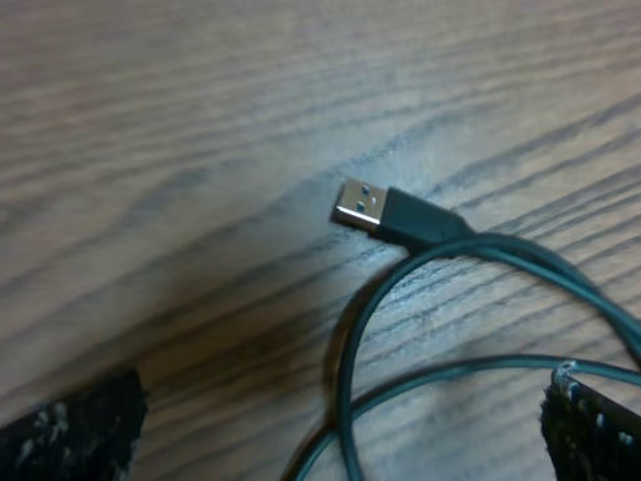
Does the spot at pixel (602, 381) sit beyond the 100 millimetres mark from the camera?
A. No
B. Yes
B. Yes
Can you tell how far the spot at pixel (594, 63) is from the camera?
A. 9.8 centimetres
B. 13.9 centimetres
B. 13.9 centimetres
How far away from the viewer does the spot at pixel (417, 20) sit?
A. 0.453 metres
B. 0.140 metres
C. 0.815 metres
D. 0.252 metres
B. 0.140 metres
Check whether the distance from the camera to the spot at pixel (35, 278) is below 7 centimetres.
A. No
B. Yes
A. No
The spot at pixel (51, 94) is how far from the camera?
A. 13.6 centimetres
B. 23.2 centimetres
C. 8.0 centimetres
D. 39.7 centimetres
A. 13.6 centimetres
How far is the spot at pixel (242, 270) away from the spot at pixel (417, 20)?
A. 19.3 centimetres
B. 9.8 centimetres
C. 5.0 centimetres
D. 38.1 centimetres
B. 9.8 centimetres
